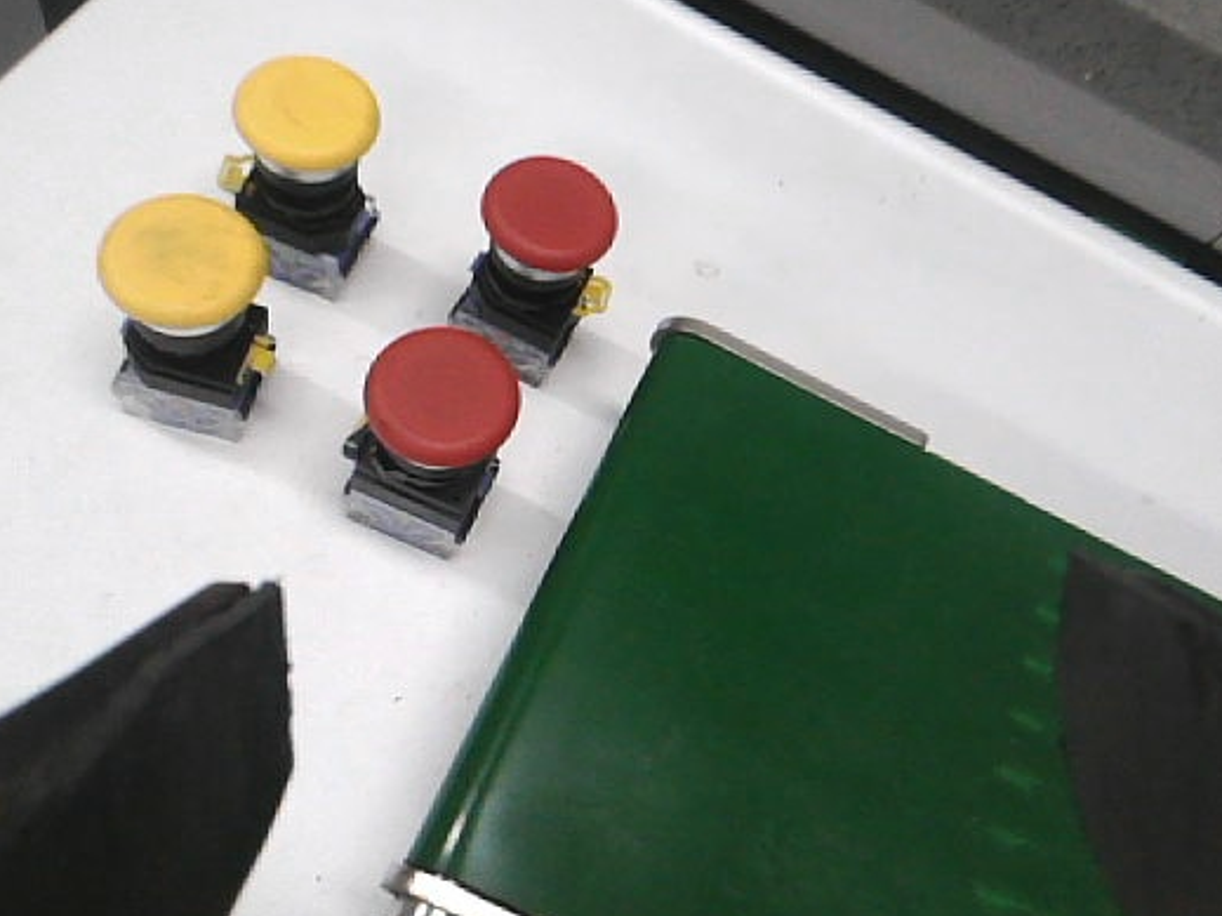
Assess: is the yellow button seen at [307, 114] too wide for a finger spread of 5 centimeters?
Nope
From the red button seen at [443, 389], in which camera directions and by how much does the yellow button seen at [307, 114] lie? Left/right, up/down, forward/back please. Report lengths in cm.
left: 4.1, then up: 7.3, then forward: 2.7
